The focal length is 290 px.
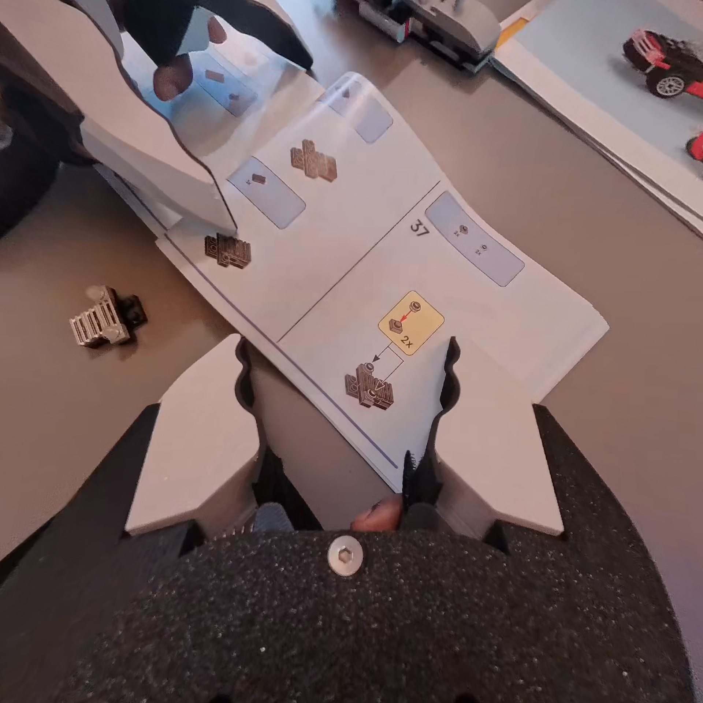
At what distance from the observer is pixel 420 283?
15.0 centimetres

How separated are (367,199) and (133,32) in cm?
14.8

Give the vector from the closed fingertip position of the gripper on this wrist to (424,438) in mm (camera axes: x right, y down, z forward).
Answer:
(36, 49, -7)

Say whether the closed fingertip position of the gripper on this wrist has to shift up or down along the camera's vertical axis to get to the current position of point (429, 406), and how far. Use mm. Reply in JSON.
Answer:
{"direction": "down", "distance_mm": 35}

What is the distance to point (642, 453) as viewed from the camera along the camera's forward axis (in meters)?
0.128

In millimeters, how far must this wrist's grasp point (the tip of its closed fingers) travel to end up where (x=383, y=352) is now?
20

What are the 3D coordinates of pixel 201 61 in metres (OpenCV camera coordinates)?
(-0.094, -0.182, 0.185)

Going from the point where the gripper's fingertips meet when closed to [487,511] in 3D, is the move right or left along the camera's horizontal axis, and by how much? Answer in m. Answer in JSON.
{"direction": "right", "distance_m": 0.030}

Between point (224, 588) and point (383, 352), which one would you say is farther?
point (383, 352)

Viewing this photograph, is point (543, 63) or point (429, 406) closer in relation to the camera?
point (429, 406)

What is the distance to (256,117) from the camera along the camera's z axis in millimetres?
176

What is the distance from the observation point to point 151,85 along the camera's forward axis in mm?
186

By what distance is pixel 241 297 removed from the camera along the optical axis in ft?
0.516

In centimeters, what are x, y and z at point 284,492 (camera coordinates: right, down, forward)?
(-3.0, 6.2, 13.1)

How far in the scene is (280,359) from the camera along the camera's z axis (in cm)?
15.0

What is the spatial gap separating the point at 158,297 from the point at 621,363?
0.235 m

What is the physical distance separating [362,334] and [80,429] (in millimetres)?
154

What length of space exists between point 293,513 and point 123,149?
0.507 ft

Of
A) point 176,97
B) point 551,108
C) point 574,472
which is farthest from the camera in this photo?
point 176,97

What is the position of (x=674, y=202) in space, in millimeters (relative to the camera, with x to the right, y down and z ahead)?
(158, -73, 144)

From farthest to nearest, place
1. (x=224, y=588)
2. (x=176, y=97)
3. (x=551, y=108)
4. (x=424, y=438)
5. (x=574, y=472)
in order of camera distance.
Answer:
(x=176, y=97), (x=551, y=108), (x=424, y=438), (x=574, y=472), (x=224, y=588)

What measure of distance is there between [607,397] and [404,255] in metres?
0.115

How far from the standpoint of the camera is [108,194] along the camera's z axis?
0.176m

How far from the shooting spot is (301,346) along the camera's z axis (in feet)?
0.493

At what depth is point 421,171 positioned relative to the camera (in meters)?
0.161

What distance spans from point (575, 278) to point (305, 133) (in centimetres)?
16.6
